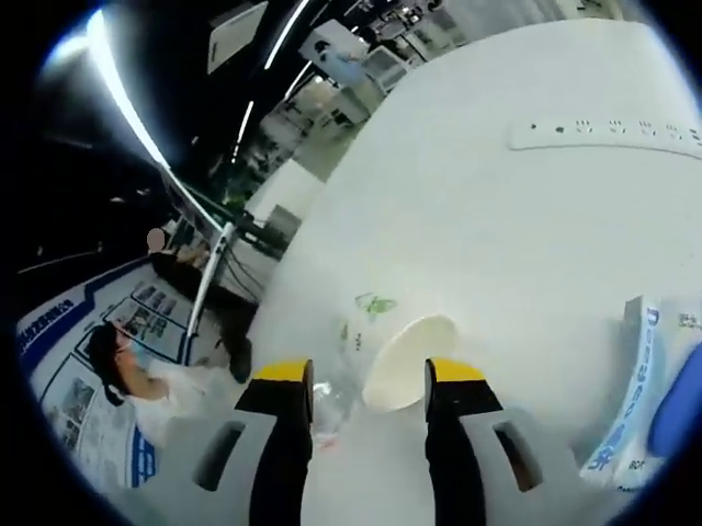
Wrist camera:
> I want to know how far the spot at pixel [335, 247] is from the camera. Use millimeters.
357
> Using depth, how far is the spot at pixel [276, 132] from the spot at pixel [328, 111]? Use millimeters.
1287
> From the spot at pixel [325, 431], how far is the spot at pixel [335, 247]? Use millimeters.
259
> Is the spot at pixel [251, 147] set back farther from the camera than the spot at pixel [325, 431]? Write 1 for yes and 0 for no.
1
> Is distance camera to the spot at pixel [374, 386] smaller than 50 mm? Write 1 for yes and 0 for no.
0
